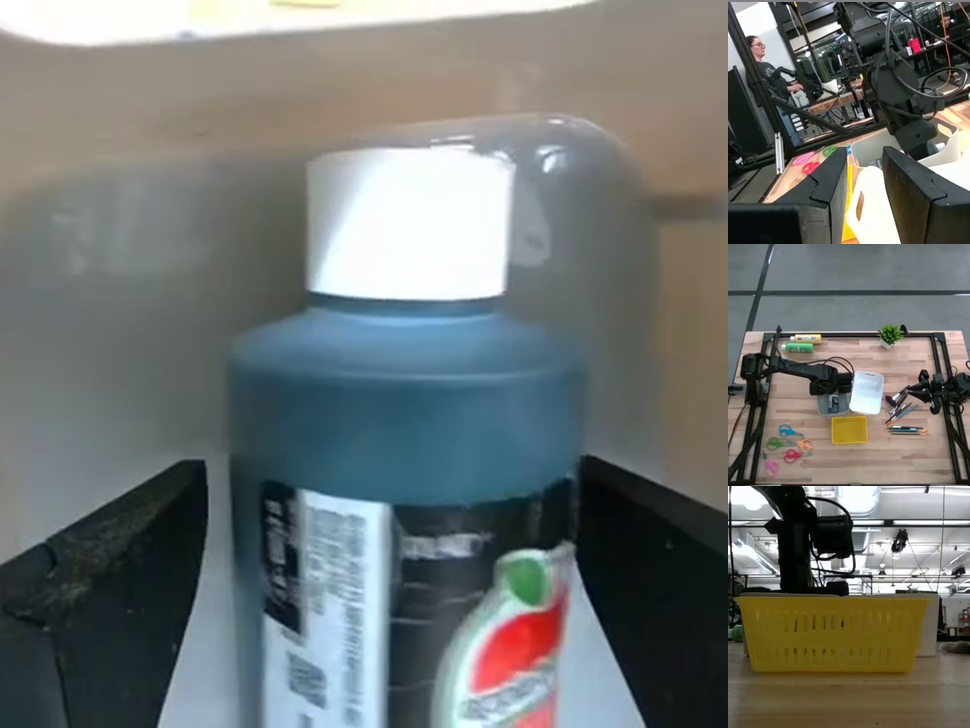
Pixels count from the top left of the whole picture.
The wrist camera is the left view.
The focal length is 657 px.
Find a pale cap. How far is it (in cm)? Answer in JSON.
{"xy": [411, 223], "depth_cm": 8.0}
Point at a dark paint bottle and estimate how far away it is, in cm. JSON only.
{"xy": [405, 528], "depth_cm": 7.6}
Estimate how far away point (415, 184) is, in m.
0.08
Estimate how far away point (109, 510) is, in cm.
8.3
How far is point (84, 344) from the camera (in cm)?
12.0
